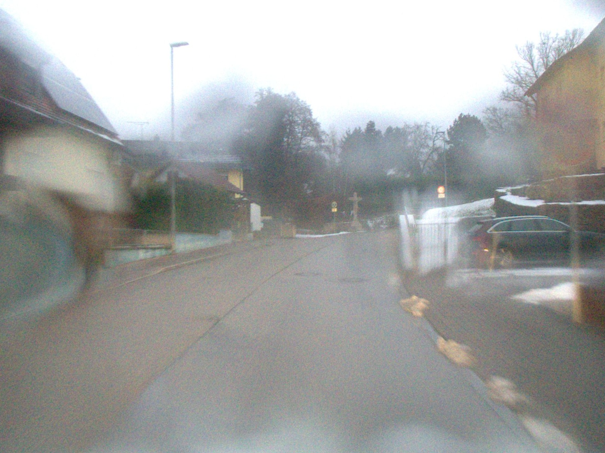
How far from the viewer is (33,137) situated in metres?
19.5

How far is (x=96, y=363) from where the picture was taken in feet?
22.2

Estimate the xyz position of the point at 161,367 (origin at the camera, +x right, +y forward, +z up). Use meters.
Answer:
(-1.50, 6.72, -1.43)

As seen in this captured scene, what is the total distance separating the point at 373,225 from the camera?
6456 cm

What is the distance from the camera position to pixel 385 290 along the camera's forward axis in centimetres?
1386

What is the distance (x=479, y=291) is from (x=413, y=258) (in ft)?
31.9

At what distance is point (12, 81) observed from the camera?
18583mm

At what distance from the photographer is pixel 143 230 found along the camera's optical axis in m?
25.3

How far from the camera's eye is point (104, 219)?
24603mm

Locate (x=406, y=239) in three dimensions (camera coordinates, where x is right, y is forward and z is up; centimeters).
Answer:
(428, 2614, -51)

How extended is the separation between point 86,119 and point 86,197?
2.70 metres

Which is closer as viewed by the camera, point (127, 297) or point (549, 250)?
point (127, 297)

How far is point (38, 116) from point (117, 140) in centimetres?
931

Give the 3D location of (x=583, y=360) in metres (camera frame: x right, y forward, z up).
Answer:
(2.99, 6.77, -1.36)

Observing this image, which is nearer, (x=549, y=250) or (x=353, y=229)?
(x=549, y=250)

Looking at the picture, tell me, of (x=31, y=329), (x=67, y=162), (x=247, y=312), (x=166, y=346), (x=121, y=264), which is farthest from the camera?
(x=67, y=162)

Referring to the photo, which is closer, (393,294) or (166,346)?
(166,346)

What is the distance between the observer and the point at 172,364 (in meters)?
6.69

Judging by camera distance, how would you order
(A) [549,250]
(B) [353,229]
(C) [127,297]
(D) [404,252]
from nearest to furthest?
(C) [127,297] → (A) [549,250] → (D) [404,252] → (B) [353,229]

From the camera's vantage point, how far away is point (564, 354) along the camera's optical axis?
23.2 feet

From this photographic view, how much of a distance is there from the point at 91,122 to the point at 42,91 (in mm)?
3271

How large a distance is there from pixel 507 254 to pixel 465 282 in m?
4.86

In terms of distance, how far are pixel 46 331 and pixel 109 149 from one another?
1737cm
